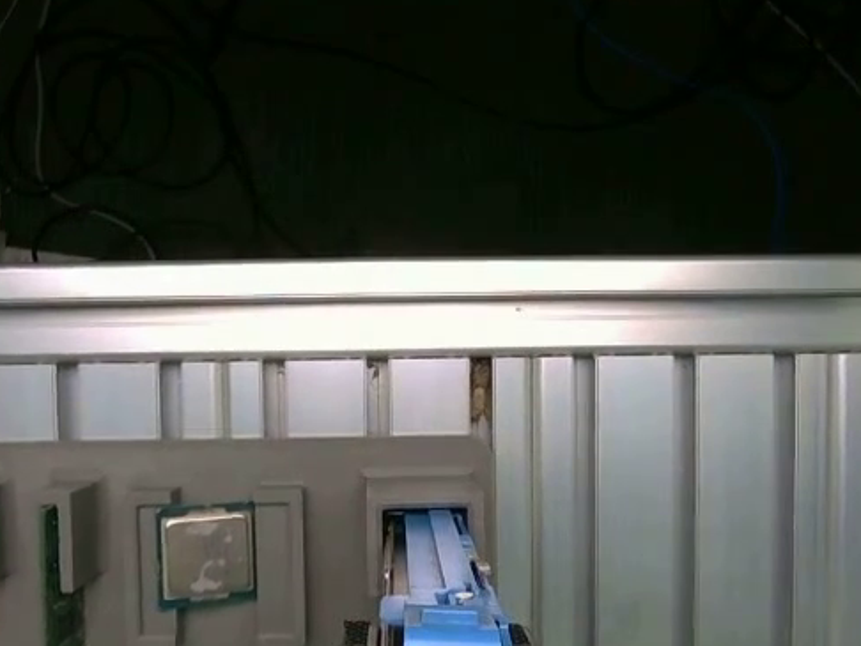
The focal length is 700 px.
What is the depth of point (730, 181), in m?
1.112
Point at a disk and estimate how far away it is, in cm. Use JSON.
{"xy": [440, 570], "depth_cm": 17.6}
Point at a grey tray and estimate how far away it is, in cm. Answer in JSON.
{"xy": [13, 480], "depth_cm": 25.8}
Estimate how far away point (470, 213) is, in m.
1.099
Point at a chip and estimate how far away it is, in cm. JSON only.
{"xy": [206, 556], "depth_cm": 25.5}
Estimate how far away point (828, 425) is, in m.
0.276
